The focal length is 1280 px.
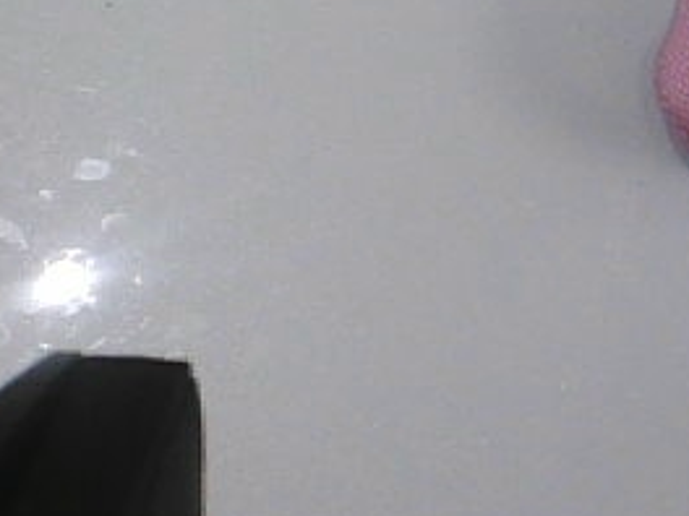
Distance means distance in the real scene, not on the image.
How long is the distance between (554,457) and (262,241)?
0.352ft

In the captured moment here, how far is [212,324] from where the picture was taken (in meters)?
0.374

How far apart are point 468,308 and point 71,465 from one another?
0.903ft

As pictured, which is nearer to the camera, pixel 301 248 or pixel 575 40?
pixel 301 248

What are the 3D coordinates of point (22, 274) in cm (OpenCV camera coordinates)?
(-9.3, 0.4, 38.5)

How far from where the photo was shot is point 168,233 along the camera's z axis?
38.9 centimetres

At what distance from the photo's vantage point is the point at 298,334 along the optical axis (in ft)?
1.217

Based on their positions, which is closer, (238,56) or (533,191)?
(533,191)

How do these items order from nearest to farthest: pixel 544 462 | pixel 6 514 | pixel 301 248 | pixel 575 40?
pixel 6 514
pixel 544 462
pixel 301 248
pixel 575 40

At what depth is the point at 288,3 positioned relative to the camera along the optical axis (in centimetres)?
42.9

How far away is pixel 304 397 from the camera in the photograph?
36.2cm

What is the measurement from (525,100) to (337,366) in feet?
0.353

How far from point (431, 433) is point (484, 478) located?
0.019m

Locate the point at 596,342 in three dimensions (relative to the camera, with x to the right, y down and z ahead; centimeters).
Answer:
(7.2, 2.4, 36.3)

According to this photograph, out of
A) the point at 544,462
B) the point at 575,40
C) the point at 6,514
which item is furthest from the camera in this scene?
the point at 575,40

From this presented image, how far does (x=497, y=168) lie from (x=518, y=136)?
0.045ft

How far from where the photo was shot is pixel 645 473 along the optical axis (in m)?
0.345

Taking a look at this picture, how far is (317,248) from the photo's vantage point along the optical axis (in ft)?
1.259

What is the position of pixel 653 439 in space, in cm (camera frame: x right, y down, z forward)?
(8.5, 5.0, 34.9)

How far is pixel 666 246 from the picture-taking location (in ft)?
1.234

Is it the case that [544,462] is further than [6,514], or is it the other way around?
[544,462]

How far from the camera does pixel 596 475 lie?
34.5 cm

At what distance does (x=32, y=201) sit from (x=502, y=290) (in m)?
0.144
